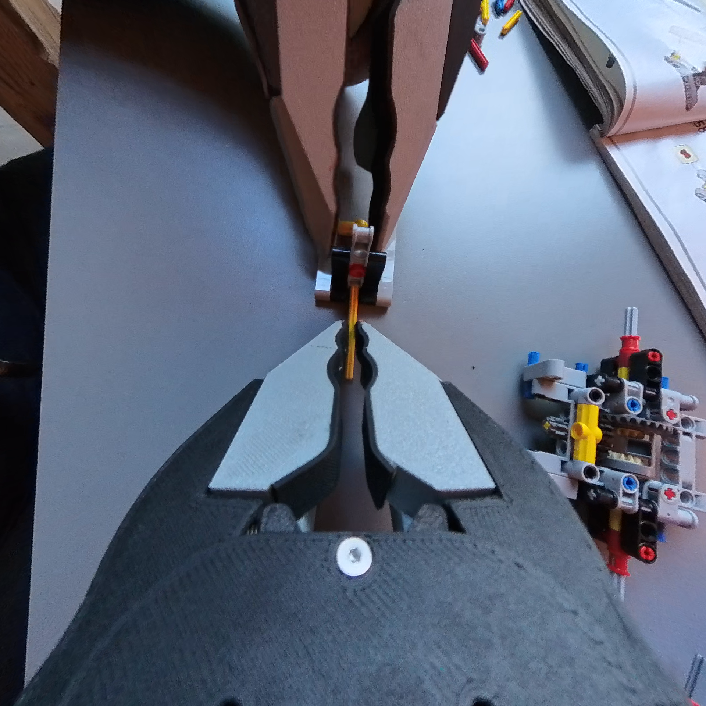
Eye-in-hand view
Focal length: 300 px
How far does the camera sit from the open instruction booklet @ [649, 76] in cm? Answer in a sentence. The open instruction booklet @ [649, 76] lies at roughly 17.5 cm from the camera.
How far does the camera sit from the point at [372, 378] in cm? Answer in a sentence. The point at [372, 378] lies at roughly 10.1 cm from the camera.
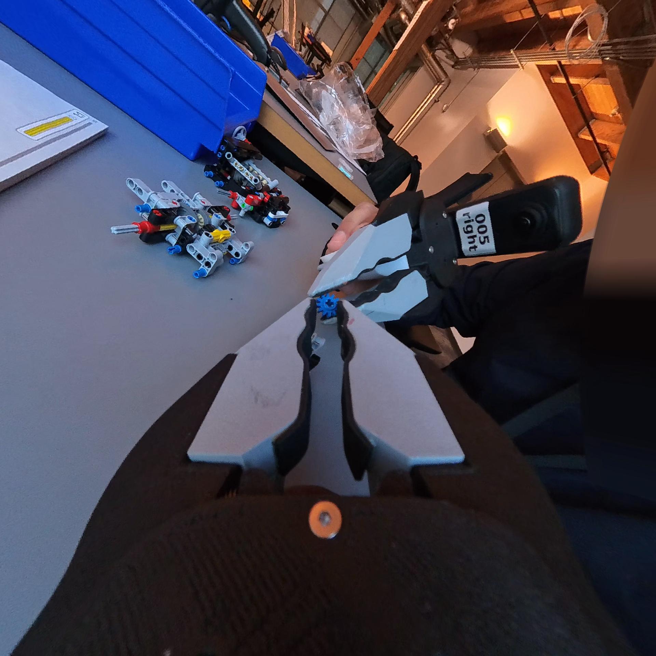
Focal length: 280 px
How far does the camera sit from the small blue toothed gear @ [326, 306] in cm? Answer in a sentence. The small blue toothed gear @ [326, 306] lies at roughly 14.9 cm from the camera.
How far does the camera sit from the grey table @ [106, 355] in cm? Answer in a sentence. The grey table @ [106, 355] lies at roughly 13.7 cm from the camera.
